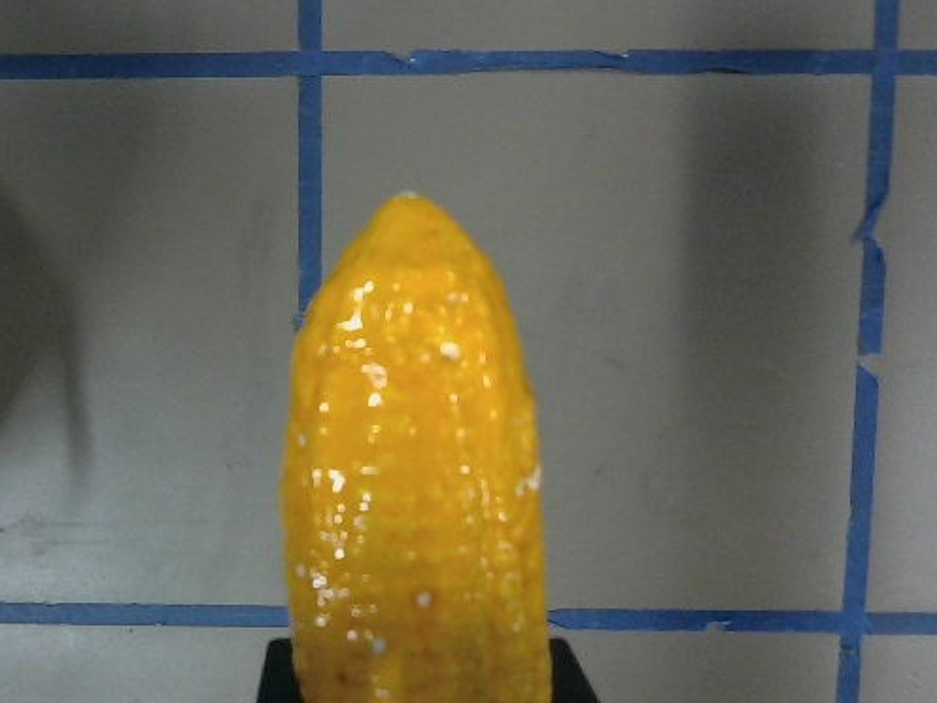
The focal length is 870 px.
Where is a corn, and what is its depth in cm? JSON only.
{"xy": [412, 471], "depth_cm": 12.6}
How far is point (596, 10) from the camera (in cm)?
35.6
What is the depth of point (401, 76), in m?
0.36
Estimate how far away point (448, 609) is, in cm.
12.6
